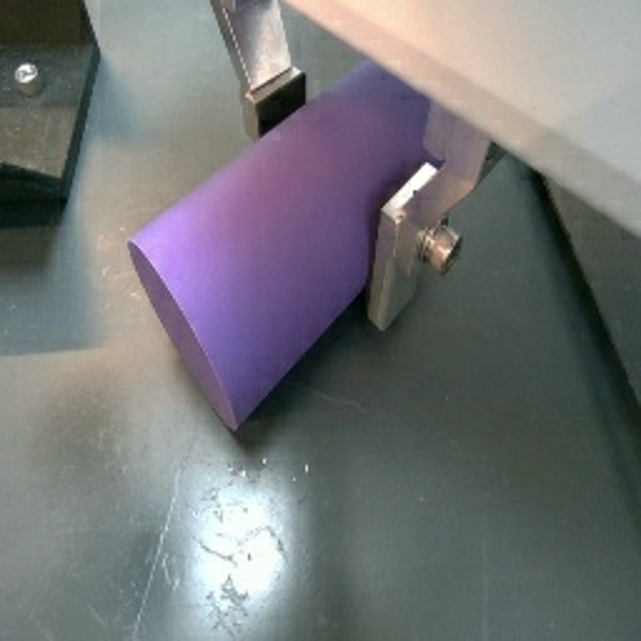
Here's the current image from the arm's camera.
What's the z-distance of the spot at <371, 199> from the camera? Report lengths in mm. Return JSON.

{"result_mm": 130}

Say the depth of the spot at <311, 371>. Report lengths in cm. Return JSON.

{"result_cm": 13.8}

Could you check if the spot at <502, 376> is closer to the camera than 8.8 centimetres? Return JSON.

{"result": false}

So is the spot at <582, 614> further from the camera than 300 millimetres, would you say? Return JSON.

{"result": false}

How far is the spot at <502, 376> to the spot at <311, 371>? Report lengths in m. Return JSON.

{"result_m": 0.068}

